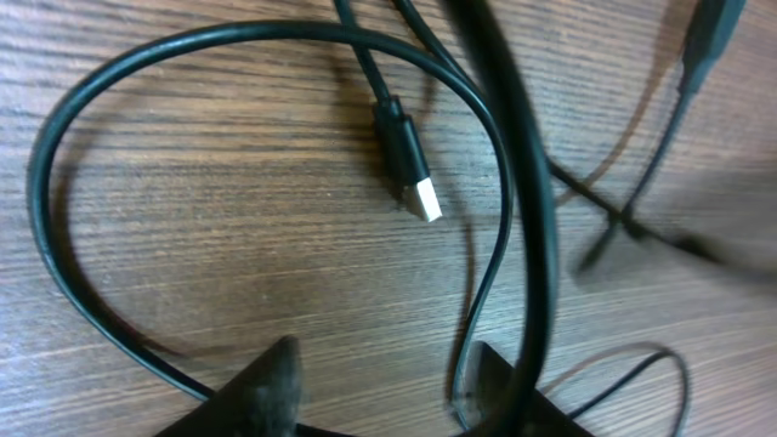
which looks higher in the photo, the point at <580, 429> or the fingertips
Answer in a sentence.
In the photo, the fingertips appear higher than the point at <580, 429>.
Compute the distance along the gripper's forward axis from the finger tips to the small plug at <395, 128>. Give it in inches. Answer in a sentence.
The remaining forward travel before the fingers are even with the small plug at <395, 128> is 1.4 inches.
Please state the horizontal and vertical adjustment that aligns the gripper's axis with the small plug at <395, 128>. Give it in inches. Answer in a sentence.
In the gripper frame, pointing the fingers straight at the small plug at <395, 128> calls for a shift of 0.1 inches to the right and 1.9 inches up.
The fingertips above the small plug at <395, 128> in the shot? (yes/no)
No.
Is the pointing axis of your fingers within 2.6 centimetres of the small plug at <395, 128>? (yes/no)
No.
